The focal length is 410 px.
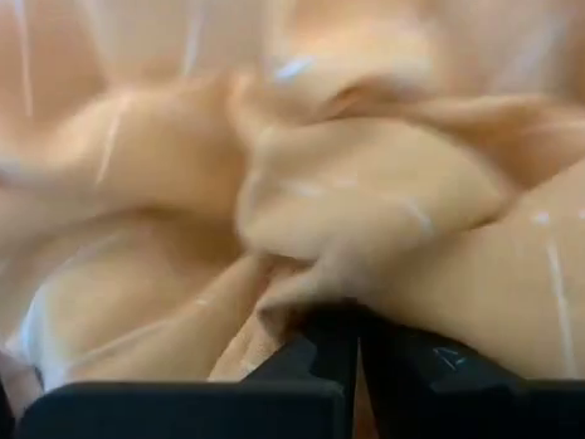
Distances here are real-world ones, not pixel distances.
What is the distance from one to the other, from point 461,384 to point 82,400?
1.80 inches

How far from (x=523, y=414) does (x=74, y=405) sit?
0.039 metres

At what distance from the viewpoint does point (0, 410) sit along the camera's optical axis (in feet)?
0.725

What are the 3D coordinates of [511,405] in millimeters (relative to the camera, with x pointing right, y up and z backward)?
(20, -17, -36)

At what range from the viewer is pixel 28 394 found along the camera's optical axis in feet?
0.729

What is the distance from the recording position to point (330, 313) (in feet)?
0.266

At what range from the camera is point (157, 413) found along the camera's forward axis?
35mm

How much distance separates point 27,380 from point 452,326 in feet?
0.770

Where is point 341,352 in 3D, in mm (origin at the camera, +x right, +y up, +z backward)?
(8, -22, -66)

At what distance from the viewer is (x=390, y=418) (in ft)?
0.245

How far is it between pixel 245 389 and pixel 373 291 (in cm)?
4.8

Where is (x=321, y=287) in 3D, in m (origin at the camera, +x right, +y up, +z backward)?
(0.006, -0.013, -0.078)

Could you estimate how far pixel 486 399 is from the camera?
0.041m

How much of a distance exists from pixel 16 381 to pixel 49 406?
0.778 ft

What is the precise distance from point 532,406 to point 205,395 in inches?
1.11

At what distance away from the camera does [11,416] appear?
222mm

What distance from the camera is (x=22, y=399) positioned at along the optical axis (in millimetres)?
223

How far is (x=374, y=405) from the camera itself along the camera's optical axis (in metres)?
0.086
